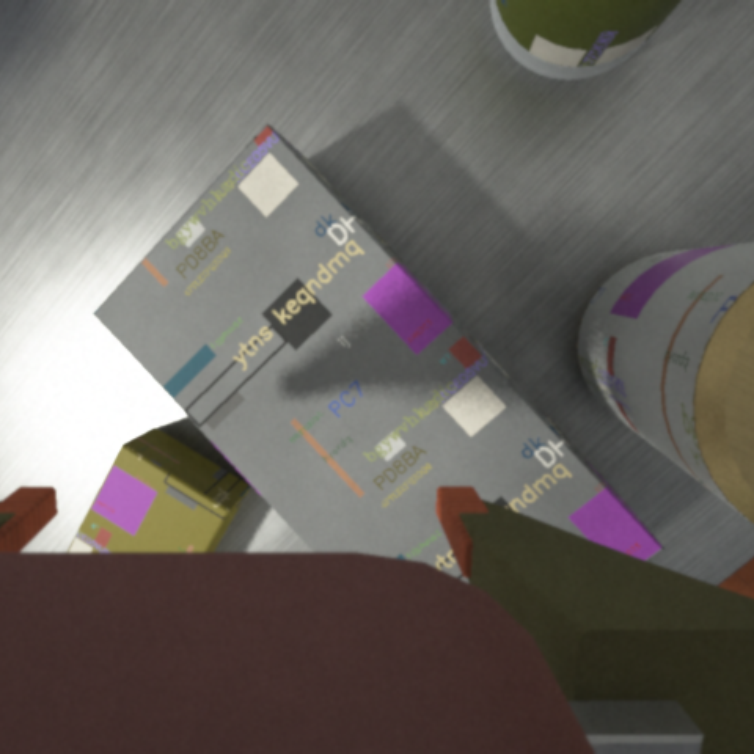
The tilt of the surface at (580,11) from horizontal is 90°.
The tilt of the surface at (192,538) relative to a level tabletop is 0°.
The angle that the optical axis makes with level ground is 80°.
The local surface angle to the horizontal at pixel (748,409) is 0°.
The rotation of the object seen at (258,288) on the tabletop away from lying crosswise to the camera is 47°.
